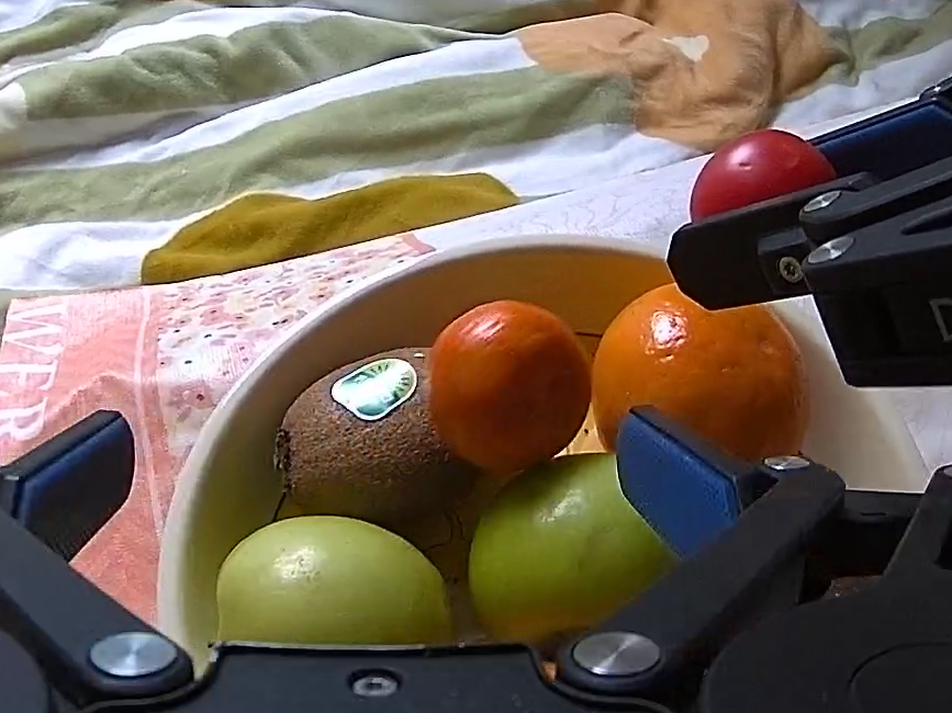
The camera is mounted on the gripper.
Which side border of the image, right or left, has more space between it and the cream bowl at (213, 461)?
right
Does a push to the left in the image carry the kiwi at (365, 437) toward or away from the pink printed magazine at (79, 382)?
toward
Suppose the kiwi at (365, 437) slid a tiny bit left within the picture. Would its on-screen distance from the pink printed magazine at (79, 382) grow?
no
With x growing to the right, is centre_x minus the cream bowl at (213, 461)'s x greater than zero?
yes
